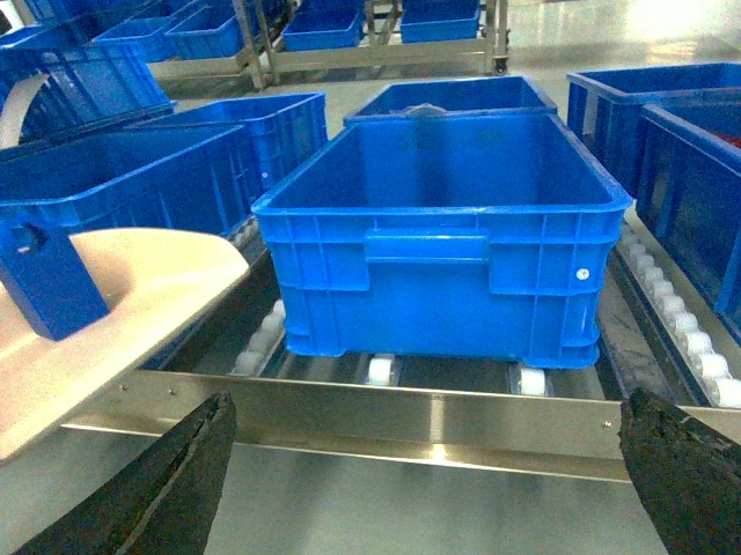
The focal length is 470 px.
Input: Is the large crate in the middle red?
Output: No, the large crate in the middle is blue.
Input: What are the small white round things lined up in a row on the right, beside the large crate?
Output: They are conveyor rollers.
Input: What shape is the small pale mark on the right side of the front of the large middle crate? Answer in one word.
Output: Round
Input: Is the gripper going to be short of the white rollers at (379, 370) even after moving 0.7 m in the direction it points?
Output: Nope
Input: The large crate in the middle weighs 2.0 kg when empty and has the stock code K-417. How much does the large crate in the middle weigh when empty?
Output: The large crate in the middle weighs 2.0 kg when empty.
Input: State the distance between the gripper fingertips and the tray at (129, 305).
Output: About 0.324 m
